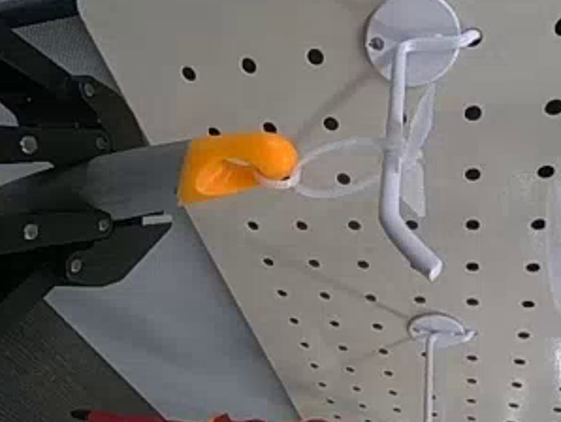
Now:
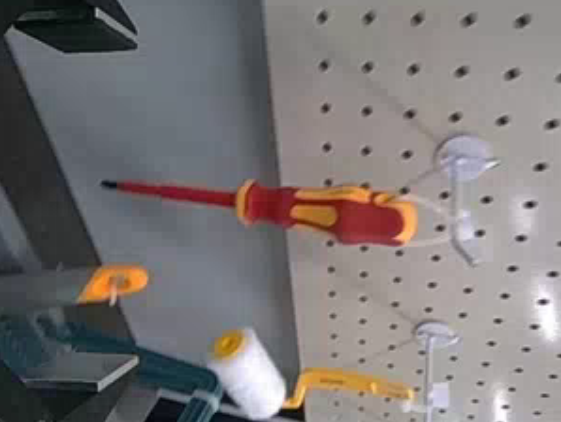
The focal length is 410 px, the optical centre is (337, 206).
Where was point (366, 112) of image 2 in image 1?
[324, 295]
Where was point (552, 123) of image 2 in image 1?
[528, 303]
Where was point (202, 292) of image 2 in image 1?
[218, 397]
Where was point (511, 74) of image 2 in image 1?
[472, 263]
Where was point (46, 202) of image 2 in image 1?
[50, 351]
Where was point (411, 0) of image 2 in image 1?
[342, 211]
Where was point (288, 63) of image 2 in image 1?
[232, 260]
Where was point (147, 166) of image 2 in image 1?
[133, 313]
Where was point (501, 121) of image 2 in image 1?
[471, 300]
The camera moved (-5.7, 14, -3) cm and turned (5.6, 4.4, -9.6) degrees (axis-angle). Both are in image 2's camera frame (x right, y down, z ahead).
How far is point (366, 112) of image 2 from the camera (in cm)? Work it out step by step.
Match in image 1: (324, 295)
Lens distortion: small
Corrected for the turn = (324, 295) rotated by (-5.6, -4.4, 9.6) degrees = (273, 332)
Parallax in y = 332 - 112 = 220 px
Pixels from centre = 332 - 206 = 126 px
Depth = (focal length * move down - pixels from centre * move ahead) / parallax = (410 * 14 - 126 * (-3)) / 220 = (5740 - (-378)) / 220 = 6118 / 220 = 27.8 cm
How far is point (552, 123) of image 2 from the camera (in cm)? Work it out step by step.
Match in image 1: (528, 303)
Lens distortion: small
Corrected for the turn = (528, 303) rotated by (-5.6, -4.4, 9.6) degrees = (474, 371)
Parallax in y = 371 - 123 = 248 px
Pixels from centre = 371 - 206 = 165 px
Depth = (focal length * move down - pixels from centre * move ahead) / parallax = (410 * 14 - 165 * (-3)) / 248 = (5740 - (-495)) / 248 = 6235 / 248 = 25.1 cm
